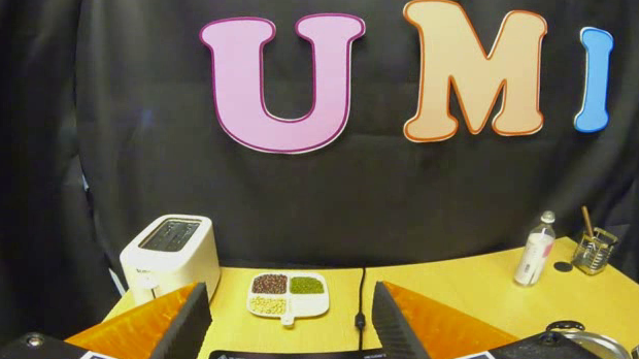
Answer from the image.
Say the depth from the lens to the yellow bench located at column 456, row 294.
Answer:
60.4 centimetres
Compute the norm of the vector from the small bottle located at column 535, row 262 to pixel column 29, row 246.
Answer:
106.7 centimetres
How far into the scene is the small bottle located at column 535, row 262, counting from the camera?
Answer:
54.8 centimetres
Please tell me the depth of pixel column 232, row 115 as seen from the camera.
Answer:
59.8 centimetres
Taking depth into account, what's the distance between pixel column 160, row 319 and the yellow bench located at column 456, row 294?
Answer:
63.9 centimetres
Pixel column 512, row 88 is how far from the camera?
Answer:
56.2 centimetres
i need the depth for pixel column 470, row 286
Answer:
62.5 centimetres
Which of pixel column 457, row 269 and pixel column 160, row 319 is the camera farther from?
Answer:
pixel column 457, row 269
